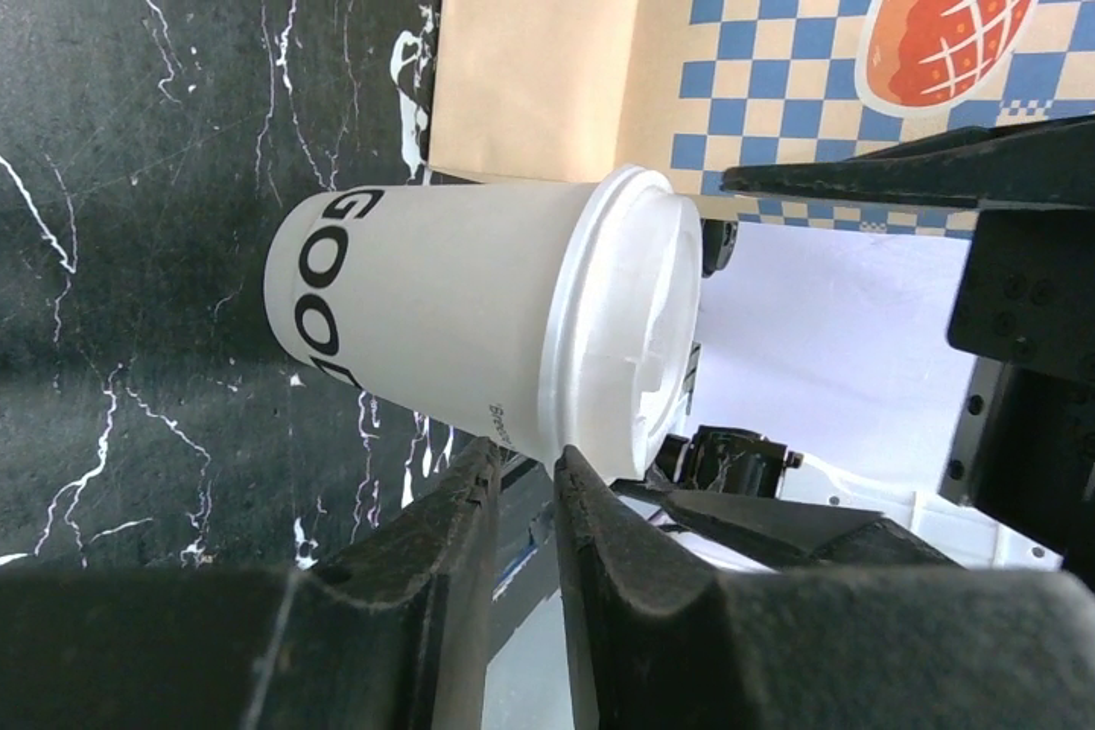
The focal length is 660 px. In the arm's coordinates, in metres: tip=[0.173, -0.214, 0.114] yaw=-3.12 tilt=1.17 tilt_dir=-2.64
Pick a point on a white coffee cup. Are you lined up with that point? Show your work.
White coffee cup: pixel (435, 312)
Going straight down, the gripper lands at: (204, 365)
Error right in the image ≈ 0.012 m
Error up in the image ≈ 0.025 m
Image right, in the arm's axes = (cos(yaw), sin(yaw)) = (cos(-3.12), sin(-3.12)) = (-1.000, -0.022)
Image up, in the arm's axes = (-sin(yaw), cos(yaw)) = (0.022, -1.000)
Move = error right × image right + error up × image up = 0.012 × (-1.000, -0.022) + 0.025 × (0.022, -1.000) = (-0.011, -0.025) m
Goal = tip + move = (0.173, -0.214) + (-0.011, -0.025) = (0.162, -0.239) m
Distance to move = √((-0.011)² + (-0.025)²) = 0.027 m
Lined up (within 0.02 m)? 0.027 ≥ 0.02, so no
